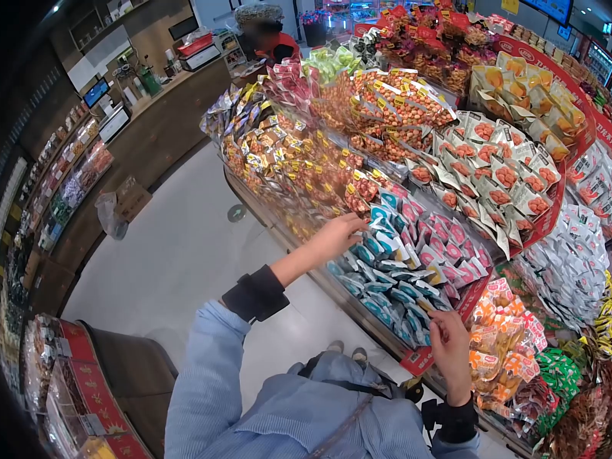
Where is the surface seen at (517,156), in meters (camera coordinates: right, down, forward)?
(0.454, -0.166, 0.340)

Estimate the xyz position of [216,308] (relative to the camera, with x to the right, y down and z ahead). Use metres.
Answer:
(-0.145, 0.124, 0.343)

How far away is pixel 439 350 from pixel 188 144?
2.424 meters

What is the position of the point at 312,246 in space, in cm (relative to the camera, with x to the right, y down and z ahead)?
(1.0, 2.9, 39.9)

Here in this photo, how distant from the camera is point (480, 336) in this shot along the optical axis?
0.336 m

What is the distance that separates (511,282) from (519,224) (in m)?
0.180

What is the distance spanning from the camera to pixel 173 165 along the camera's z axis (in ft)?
6.736

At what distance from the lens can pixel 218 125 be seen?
2.553 feet

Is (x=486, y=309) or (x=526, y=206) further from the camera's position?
(x=486, y=309)

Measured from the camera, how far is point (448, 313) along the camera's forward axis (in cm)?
30.1

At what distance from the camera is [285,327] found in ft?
4.377

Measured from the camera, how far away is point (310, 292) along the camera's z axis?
1.323 meters

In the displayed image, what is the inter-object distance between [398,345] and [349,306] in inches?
7.58

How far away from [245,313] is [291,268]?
0.113m

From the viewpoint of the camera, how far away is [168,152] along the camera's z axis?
6.149 feet

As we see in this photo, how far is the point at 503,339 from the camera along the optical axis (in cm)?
33.3

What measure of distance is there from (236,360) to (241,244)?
4.793 feet

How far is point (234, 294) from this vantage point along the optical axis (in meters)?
0.373

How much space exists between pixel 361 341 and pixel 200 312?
1.160m
